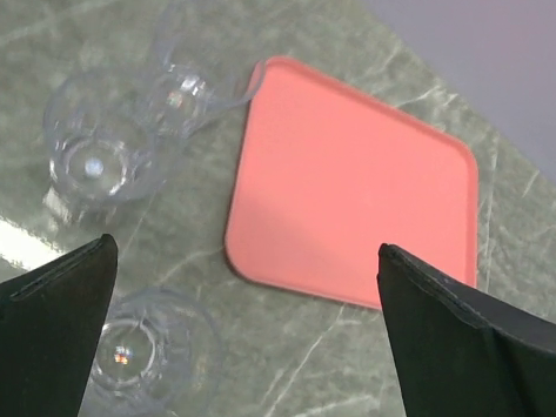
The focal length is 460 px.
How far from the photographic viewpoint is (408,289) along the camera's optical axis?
0.120 m

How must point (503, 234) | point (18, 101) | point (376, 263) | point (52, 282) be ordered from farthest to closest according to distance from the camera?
point (503, 234)
point (376, 263)
point (18, 101)
point (52, 282)

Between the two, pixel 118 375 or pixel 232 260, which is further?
pixel 232 260

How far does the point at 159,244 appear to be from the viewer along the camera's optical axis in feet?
1.195

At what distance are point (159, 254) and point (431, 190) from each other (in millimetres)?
323

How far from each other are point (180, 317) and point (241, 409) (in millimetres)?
90

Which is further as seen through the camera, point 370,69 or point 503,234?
point 503,234

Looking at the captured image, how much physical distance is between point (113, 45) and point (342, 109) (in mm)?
236

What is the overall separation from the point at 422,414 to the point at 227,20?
410 millimetres

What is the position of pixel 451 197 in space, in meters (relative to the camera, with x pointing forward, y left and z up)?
(0.546, -0.204, 0.013)

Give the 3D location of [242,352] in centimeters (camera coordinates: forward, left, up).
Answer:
(38.3, 2.9, -11.9)

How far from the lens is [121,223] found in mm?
352

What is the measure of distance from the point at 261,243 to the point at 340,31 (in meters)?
0.266

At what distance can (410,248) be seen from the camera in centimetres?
49.7

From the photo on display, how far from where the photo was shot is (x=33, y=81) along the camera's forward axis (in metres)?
0.338

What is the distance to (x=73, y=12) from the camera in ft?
1.193

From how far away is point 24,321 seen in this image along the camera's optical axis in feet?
0.305

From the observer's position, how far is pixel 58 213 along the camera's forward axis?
331 mm

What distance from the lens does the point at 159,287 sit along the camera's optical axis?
0.358 m

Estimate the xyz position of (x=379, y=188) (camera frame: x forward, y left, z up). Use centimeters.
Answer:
(49.2, -10.7, 2.1)

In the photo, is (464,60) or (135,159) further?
(464,60)

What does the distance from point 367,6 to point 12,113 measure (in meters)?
0.406

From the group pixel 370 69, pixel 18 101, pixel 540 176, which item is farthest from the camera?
pixel 540 176
